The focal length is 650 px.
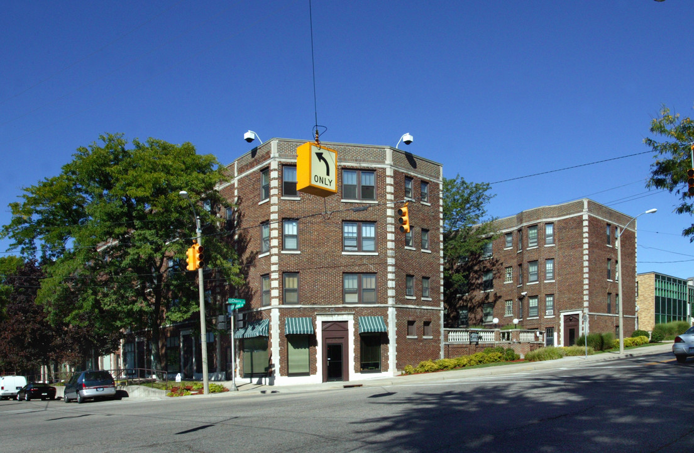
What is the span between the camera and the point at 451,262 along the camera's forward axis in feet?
183

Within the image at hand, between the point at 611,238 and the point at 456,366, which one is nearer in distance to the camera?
the point at 456,366

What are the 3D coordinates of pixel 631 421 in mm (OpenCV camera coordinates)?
(5316, 3636, 12148)

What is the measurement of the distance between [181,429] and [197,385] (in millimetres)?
20531

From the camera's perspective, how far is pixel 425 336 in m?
39.8

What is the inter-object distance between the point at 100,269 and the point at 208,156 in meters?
8.78

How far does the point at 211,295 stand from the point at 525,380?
2582 centimetres

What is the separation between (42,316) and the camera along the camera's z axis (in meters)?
51.2

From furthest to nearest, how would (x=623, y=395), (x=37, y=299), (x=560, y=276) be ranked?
(x=560, y=276) → (x=37, y=299) → (x=623, y=395)

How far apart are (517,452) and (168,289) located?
33.2m

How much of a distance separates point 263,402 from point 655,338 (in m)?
41.7

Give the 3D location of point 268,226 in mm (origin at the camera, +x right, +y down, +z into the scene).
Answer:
(-4542, 18, 37719)

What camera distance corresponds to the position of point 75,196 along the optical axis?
36.6 meters

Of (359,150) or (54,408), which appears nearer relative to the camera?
(54,408)

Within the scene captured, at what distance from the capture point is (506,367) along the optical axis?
33.6 m

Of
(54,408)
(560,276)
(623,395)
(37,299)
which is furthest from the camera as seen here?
(560,276)

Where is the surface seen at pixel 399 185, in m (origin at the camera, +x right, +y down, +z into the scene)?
(3.16, -2.44, 39.16)

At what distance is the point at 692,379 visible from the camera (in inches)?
742

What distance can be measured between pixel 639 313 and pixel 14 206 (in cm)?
5806

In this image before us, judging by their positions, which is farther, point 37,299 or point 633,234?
point 633,234

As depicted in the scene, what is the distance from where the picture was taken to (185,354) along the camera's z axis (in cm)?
4700

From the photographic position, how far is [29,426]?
1881cm

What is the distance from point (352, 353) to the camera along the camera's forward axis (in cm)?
3672
